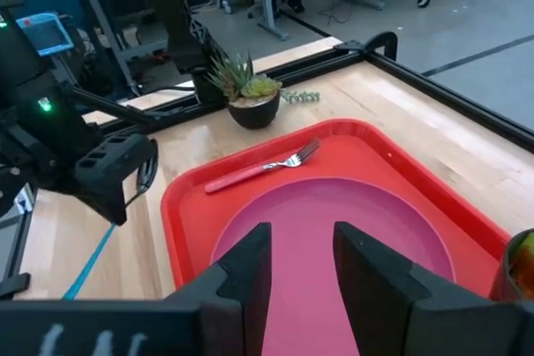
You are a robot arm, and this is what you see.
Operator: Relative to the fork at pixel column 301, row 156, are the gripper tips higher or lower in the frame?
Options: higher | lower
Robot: lower
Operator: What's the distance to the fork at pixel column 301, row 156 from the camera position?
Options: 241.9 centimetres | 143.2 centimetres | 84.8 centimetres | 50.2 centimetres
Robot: 50.2 centimetres
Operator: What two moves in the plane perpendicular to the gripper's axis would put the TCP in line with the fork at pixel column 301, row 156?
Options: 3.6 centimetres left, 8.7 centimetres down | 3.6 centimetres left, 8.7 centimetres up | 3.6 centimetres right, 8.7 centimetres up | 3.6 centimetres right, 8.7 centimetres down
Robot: 3.6 centimetres right, 8.7 centimetres down
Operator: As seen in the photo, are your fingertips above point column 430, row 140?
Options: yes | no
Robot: no
